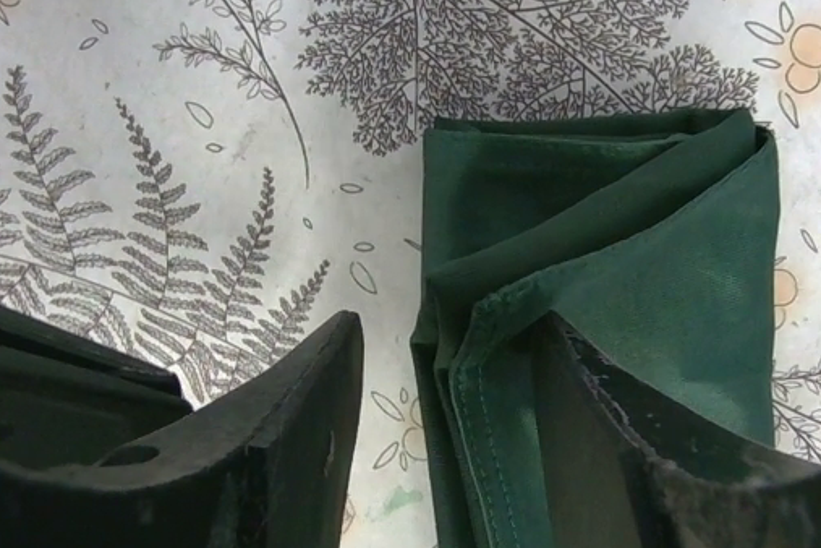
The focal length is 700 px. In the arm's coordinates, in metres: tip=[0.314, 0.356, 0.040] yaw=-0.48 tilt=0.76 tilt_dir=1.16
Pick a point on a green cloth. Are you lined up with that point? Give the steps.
Green cloth: at (601, 218)
Going straight down, the gripper lands at: (446, 321)
Gap right in the picture ≈ 0.034 m
Gap up in the picture ≈ 0.022 m
Picture right, in the arm's axes = (cos(yaw), sin(yaw)) = (cos(-0.48), sin(-0.48)) = (0.887, -0.462)
Picture up, in the arm's axes = (-sin(yaw), cos(yaw)) = (0.462, 0.887)
Move = gap right * picture right + gap up * picture up = 0.034 * (0.887, -0.462) + 0.022 * (0.462, 0.887) = (0.040, 0.004) m
New position = tip + move = (0.314, 0.356) + (0.040, 0.004) = (0.354, 0.360) m
Length of the move = sqrt(0.040^2 + 0.004^2) = 0.040 m
Lined up (within 0.02 m)? 0.040 >= 0.02, so no
